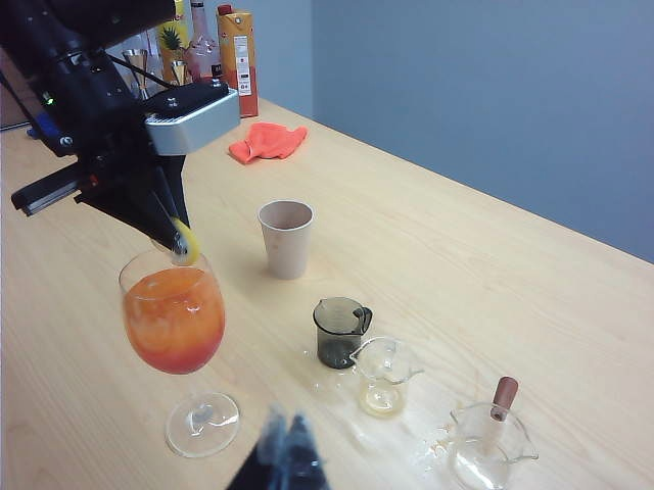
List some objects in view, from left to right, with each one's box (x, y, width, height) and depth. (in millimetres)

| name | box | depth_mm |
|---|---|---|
| wine glass | [119, 250, 120, 207] | 350 |
| yellow pineapple carton | [156, 0, 33, 83] | 1124 |
| pink glass bottle | [185, 1, 38, 81] | 1146 |
| red cloth | [229, 122, 79, 42] | 983 |
| beige cup | [258, 200, 56, 80] | 669 |
| black measuring cup | [314, 297, 58, 72] | 553 |
| clear glass beaker | [349, 337, 75, 79] | 536 |
| clear glass beaker | [449, 402, 90, 88] | 459 |
| brown wooden handle | [491, 377, 27, 44] | 462 |

